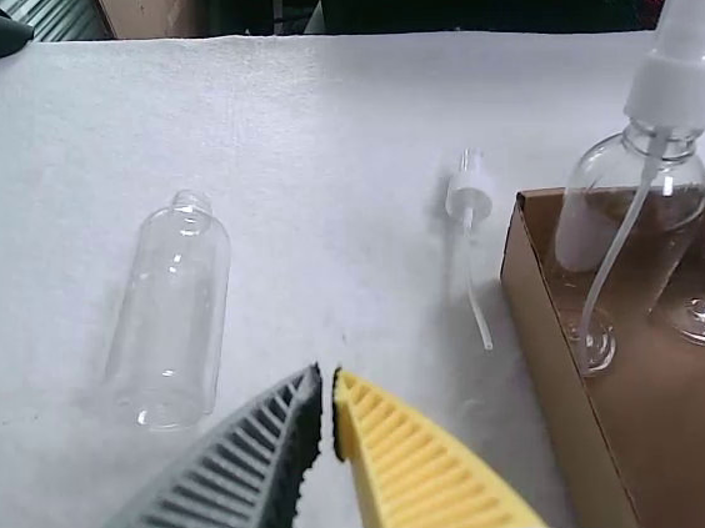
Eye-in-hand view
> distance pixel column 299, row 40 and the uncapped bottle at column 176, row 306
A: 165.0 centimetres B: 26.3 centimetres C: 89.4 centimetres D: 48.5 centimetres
B: 26.3 centimetres
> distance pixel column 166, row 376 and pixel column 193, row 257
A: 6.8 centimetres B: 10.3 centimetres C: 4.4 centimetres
A: 6.8 centimetres
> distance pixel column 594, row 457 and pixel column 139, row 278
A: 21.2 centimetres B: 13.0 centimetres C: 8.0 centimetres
A: 21.2 centimetres
